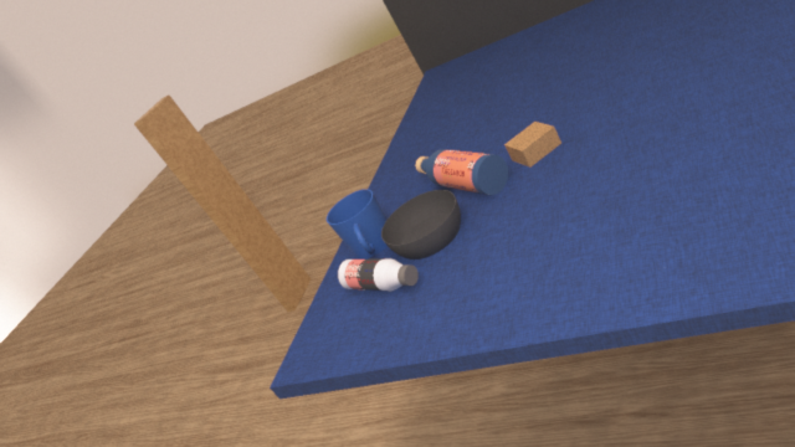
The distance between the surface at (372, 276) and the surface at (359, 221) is 12.1 cm.
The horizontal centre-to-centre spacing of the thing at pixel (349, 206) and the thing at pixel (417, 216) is 12.1 cm.
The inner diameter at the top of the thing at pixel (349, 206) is 8.5 cm.
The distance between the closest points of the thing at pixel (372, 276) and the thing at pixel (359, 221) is 1.9 cm.
